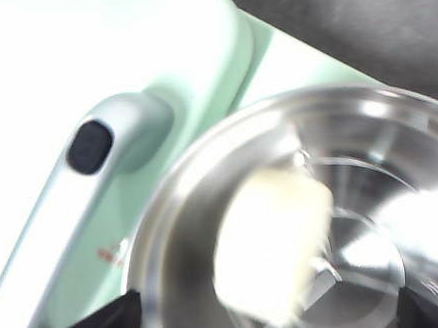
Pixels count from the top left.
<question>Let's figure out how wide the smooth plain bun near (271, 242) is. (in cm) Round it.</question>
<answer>4 cm</answer>
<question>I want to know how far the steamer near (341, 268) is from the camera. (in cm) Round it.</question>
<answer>20 cm</answer>
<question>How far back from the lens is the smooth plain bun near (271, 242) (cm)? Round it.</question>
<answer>18 cm</answer>
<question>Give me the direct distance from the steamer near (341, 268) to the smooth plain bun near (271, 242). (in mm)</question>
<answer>44 mm</answer>
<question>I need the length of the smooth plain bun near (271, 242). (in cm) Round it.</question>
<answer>7 cm</answer>
